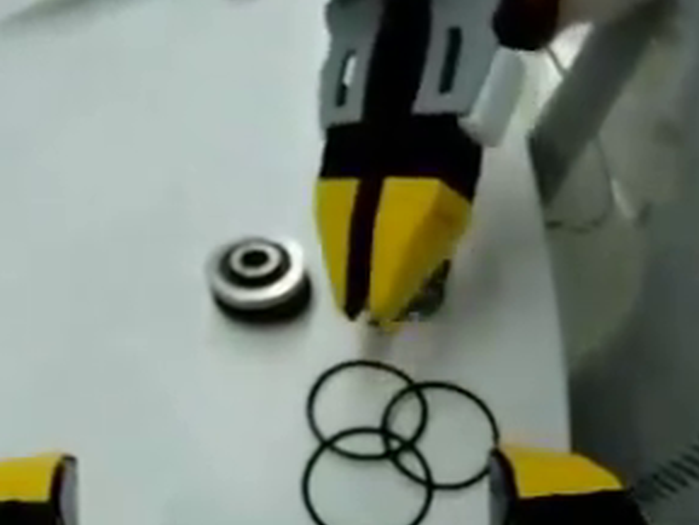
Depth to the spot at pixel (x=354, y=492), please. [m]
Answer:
0.160
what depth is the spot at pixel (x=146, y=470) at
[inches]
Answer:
6.3
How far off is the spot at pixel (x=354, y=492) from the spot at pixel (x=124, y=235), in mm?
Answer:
175
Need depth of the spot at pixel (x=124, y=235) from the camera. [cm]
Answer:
25.1
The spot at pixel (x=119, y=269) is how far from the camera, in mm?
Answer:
232
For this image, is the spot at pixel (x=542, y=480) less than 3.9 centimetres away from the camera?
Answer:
no
